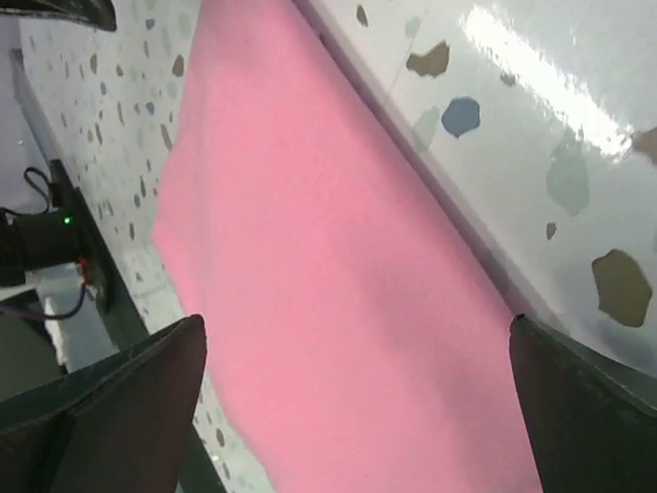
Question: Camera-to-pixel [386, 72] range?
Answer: The camera is 19.1cm from pixel [386, 72].

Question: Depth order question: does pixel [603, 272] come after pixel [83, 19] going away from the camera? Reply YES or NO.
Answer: NO

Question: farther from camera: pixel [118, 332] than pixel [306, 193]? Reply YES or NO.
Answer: YES

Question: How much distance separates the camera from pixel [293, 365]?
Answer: 25.4cm from the camera.

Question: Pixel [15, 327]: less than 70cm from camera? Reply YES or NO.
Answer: NO

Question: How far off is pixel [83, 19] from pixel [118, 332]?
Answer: 48.0cm

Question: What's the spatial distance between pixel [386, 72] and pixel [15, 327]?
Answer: Looks like 176.9cm.

